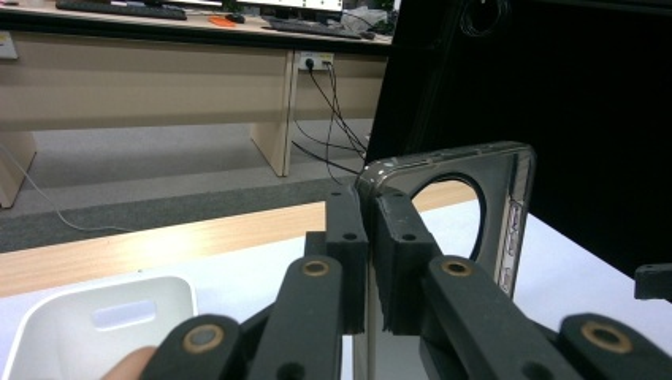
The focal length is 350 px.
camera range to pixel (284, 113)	172.8 centimeters
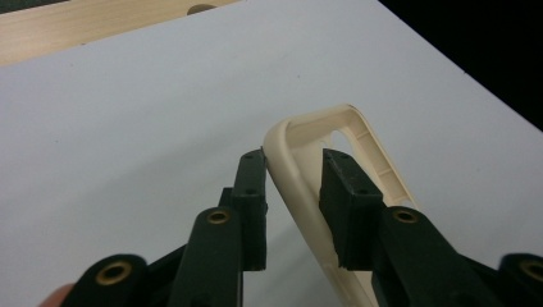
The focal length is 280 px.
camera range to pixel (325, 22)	36.9 centimeters
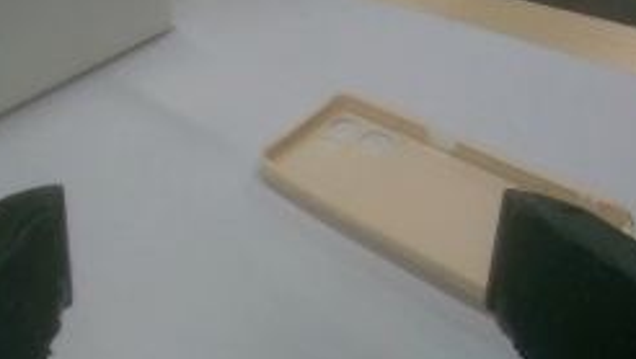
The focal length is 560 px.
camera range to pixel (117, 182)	30.8 centimeters
